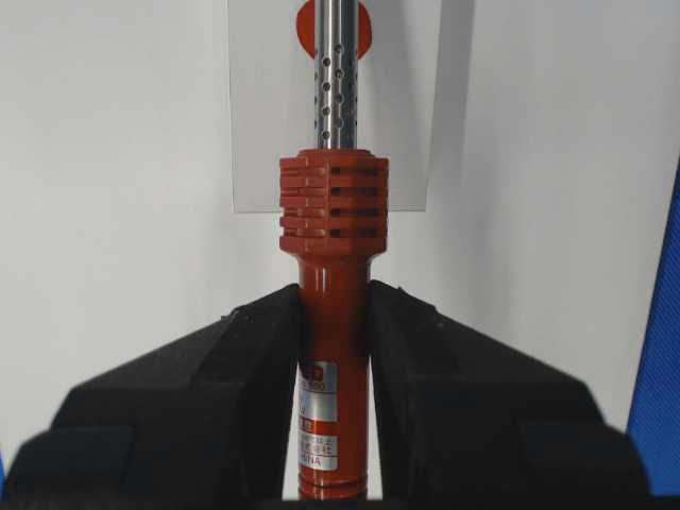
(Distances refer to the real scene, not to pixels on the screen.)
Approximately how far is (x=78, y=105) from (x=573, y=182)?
15.1 centimetres

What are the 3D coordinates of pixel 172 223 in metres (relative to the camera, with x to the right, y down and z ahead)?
(-0.050, -0.013, 0.213)

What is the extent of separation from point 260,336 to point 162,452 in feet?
0.126

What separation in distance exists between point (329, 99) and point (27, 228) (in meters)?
0.112

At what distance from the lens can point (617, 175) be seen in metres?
0.216

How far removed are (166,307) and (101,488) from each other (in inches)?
6.23

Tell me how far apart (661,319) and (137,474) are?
0.699ft

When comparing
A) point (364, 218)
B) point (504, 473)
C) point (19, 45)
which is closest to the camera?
point (504, 473)

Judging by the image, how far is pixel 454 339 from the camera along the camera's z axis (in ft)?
0.348

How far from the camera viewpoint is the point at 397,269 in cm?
22.3

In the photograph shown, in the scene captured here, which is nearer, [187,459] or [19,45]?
[187,459]

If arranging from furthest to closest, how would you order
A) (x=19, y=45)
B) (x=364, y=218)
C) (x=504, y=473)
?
1. (x=19, y=45)
2. (x=364, y=218)
3. (x=504, y=473)

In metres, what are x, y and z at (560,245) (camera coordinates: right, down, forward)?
(0.073, -0.006, 0.224)

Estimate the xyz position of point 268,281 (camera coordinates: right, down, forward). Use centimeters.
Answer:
(-2.2, 0.5, 22.2)

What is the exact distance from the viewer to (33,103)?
0.198m

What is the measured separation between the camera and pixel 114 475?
69mm

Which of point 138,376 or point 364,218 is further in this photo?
point 364,218

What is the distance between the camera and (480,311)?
0.231 meters

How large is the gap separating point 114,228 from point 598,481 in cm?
17.4

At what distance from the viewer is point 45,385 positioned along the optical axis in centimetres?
23.1

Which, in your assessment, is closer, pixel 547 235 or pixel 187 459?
pixel 187 459

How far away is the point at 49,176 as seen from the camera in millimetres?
205

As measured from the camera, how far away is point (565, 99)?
0.206 m
